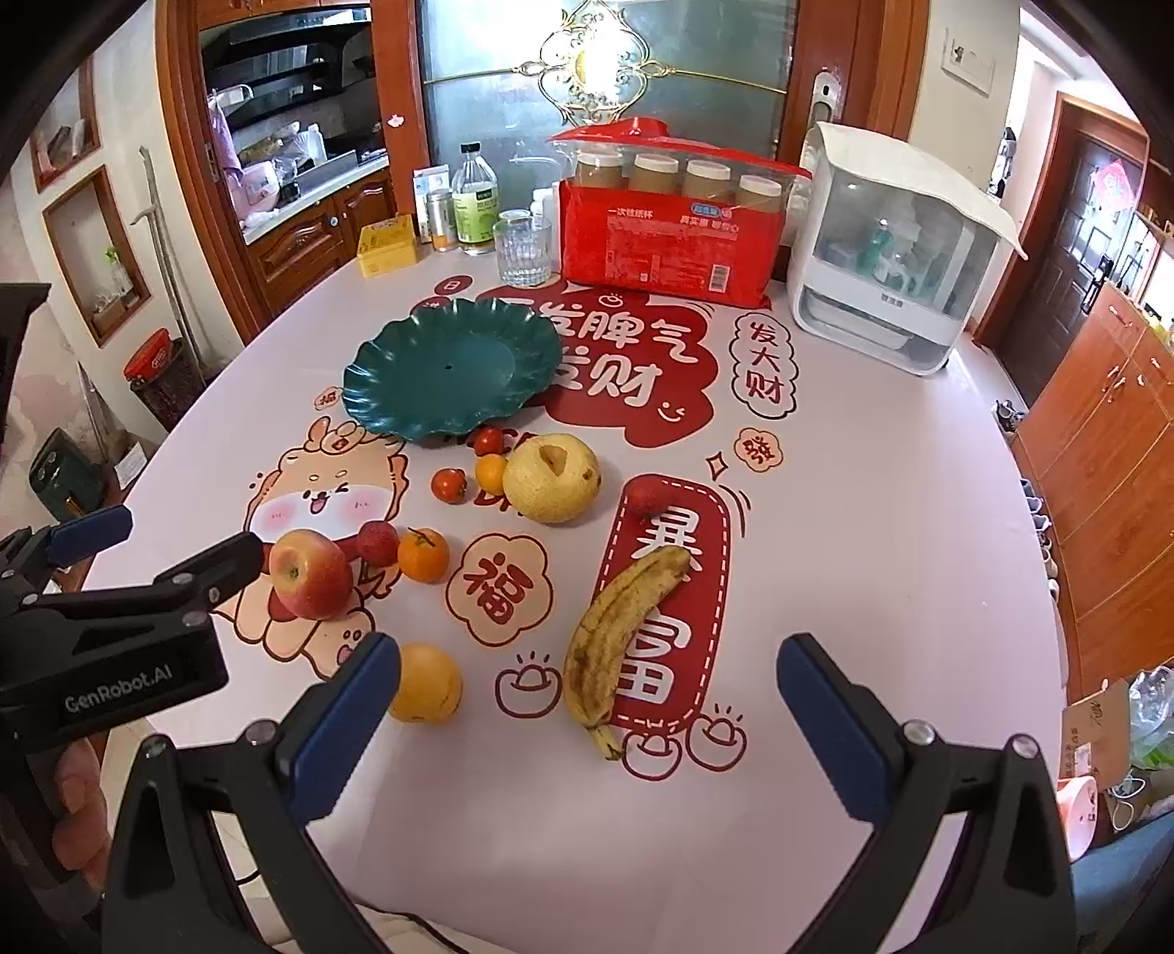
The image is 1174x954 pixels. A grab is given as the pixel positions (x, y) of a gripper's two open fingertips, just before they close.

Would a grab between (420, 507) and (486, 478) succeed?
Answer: No

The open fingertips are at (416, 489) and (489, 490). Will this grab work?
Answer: No

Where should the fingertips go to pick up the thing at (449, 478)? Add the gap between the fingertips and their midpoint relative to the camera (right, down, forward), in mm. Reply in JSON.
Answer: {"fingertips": [[433, 513], [467, 472]], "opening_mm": 48, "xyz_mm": [-116, -11, 364]}

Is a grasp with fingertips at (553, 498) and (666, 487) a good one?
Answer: No

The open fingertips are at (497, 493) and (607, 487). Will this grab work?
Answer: Yes

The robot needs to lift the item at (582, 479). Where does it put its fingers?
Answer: [[494, 493], [604, 470]]

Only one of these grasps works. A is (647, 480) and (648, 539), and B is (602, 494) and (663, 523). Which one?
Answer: A

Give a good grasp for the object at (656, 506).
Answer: [[613, 531], [671, 485]]

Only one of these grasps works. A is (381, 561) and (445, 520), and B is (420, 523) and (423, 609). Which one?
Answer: B

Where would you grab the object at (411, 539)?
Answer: [[395, 585], [462, 542]]

